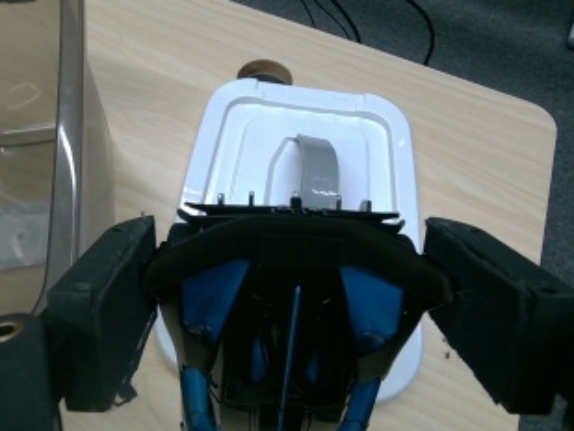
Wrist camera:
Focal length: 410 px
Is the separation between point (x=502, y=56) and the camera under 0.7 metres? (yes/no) no
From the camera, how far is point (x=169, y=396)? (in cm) I'd say 23.5 centimetres.
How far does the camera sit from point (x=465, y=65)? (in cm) I'd estimate 130.7 centimetres.
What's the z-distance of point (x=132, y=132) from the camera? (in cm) Roughly 32.0 centimetres.
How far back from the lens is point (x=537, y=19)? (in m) 1.443 metres or so.
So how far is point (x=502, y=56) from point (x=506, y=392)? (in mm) Straight line: 1524 millimetres.
